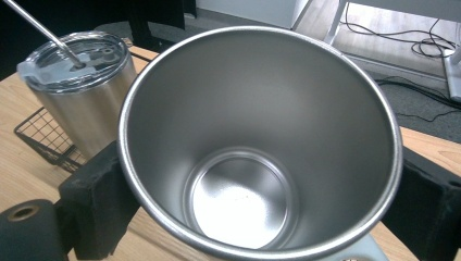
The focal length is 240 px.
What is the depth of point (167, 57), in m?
0.082
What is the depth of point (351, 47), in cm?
163.5
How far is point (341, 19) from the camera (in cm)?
188.5
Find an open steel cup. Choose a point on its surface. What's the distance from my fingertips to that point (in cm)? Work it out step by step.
Where the fingertips would meet: at (248, 148), depth ≈ 11.2 cm
Open steel cup: at (261, 141), depth ≈ 12.3 cm
Forward = object depth − fingertip depth = 12.3 − 11.2 = 1.1 cm
Right of the fingertips ≈ 0.8 cm
Down from the fingertips ≈ -0.3 cm
Total distance = √(forward² + right² + down²) = √(1.1² + 0.8² + (-0.3)²) = 1.4 cm
